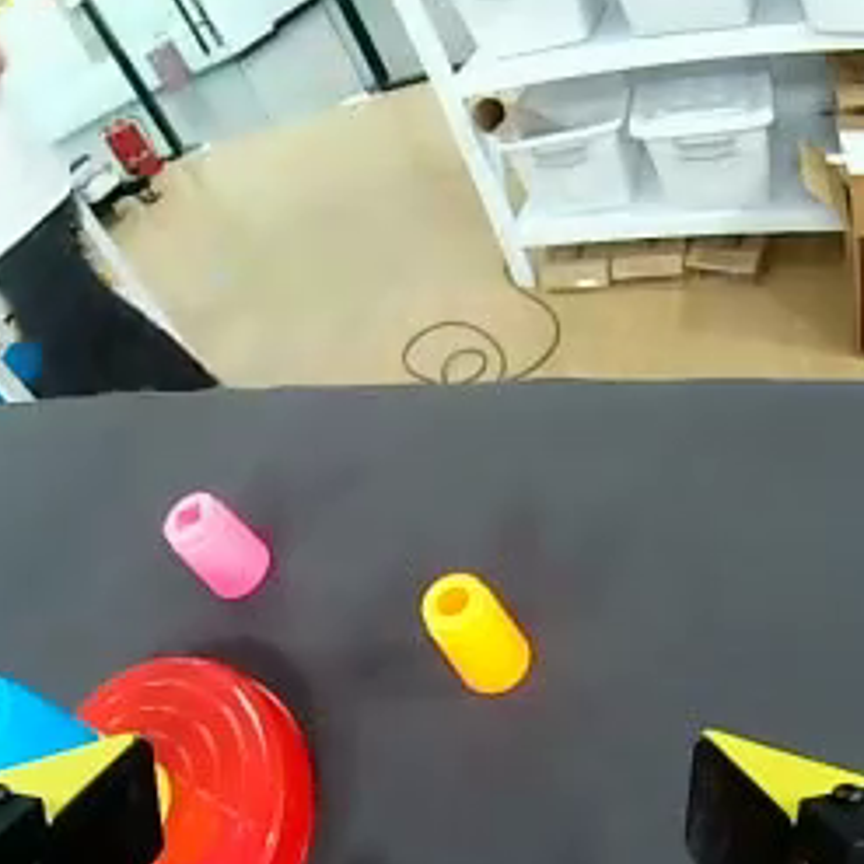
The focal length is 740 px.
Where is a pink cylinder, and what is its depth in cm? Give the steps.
Pixel: (215, 543)
Endpoints: (176, 505), (258, 587)
Apparent span = √((258 - 176)² + (587 - 505)²) = 116 px
Real span ≈ 6.5 cm
Distance = focal length × real span / apparent span = 740 × 6.5 / 116 = 41.5 cm
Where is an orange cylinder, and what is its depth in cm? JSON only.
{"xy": [463, 613], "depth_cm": 29.1}
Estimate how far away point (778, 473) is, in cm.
33.1
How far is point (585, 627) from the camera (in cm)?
32.2
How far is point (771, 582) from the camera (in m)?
0.299
